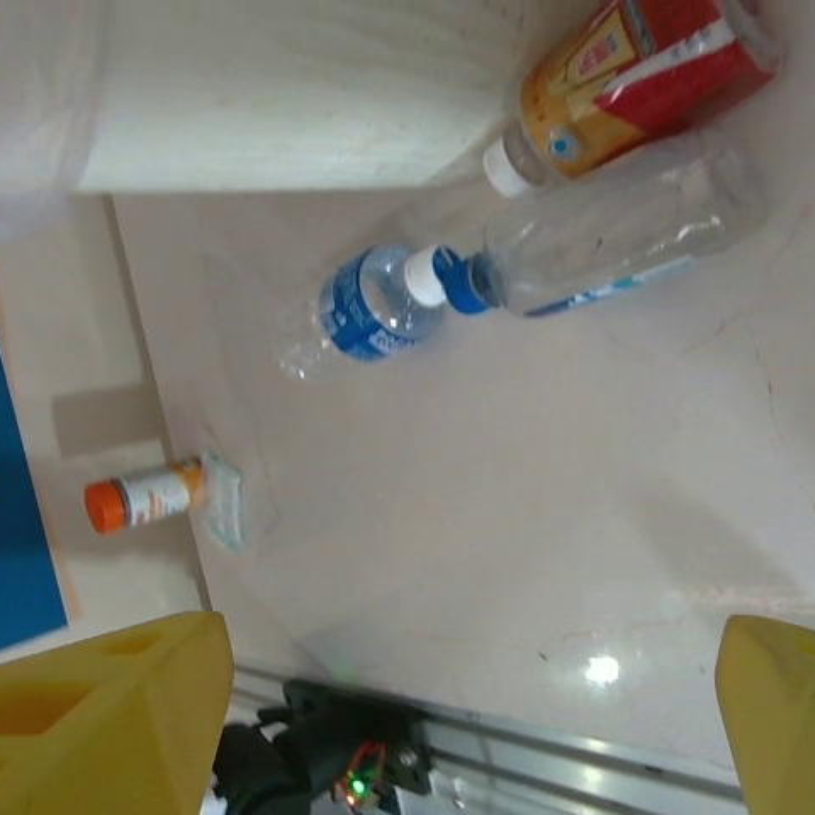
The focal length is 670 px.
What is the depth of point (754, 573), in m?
0.32
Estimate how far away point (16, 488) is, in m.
0.71
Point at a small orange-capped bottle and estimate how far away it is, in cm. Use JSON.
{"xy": [143, 498], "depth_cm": 65.2}
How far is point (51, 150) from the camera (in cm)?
19.5
